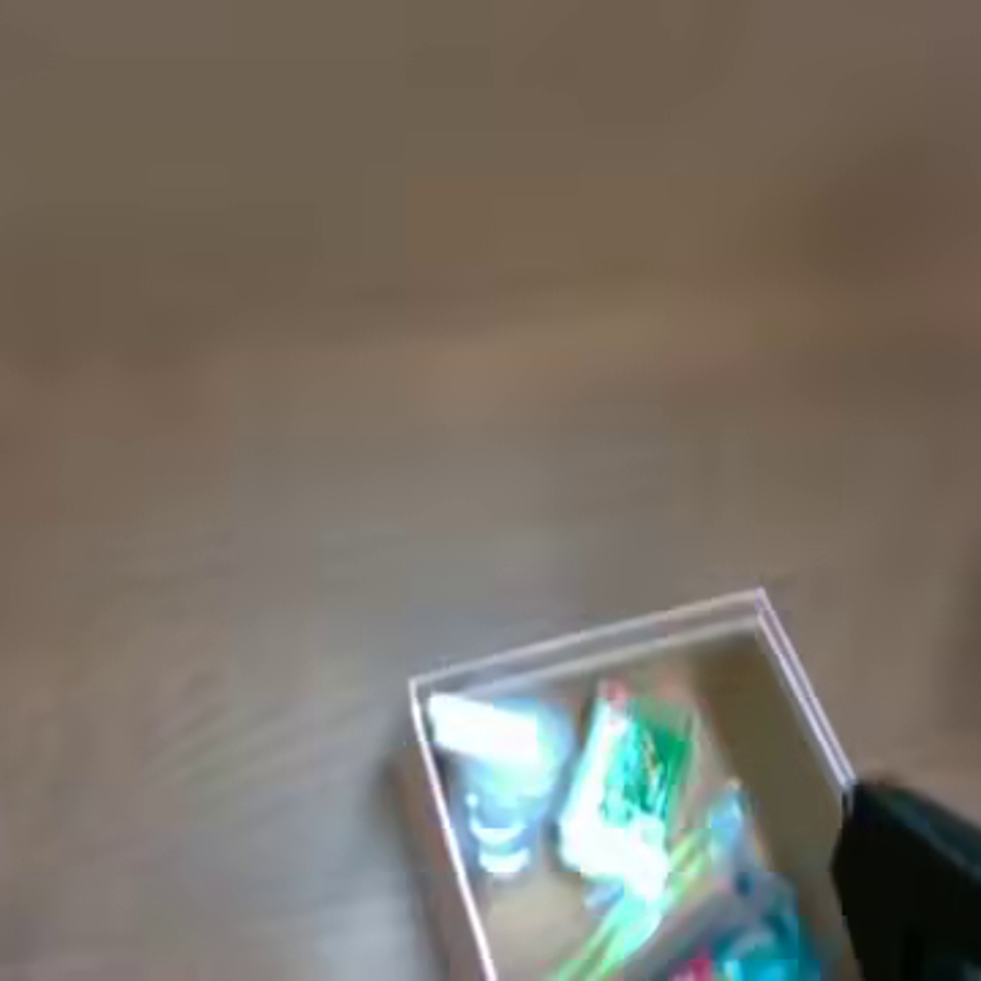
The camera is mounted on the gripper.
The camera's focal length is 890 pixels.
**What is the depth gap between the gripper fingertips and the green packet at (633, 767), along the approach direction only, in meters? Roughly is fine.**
0.28 m

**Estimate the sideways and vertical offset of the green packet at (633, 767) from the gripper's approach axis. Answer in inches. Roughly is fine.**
5 in right, 10 in down

